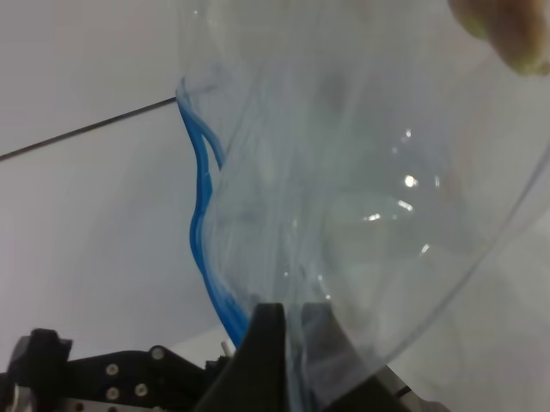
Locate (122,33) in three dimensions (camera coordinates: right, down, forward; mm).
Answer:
(-177, -206, 612)

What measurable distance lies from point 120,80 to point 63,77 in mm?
66

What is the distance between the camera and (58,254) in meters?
0.744

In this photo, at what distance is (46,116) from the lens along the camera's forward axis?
64.7 centimetres

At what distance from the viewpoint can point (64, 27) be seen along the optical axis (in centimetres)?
59.2

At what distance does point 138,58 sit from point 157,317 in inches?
16.81

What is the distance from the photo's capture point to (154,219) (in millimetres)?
753

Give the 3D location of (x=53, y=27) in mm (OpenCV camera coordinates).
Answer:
(-247, -206, 589)

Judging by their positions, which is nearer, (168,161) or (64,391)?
(64,391)

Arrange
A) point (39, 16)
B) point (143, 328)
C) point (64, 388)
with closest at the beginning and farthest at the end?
point (64, 388)
point (39, 16)
point (143, 328)

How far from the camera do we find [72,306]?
0.799m

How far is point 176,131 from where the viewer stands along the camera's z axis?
69.2cm

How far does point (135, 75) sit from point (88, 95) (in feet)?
0.208

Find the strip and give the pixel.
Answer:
(198,233)

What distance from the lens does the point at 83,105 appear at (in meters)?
0.651

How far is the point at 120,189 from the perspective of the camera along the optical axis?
717 millimetres

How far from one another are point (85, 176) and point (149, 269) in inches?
7.12

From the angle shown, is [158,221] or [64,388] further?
[158,221]
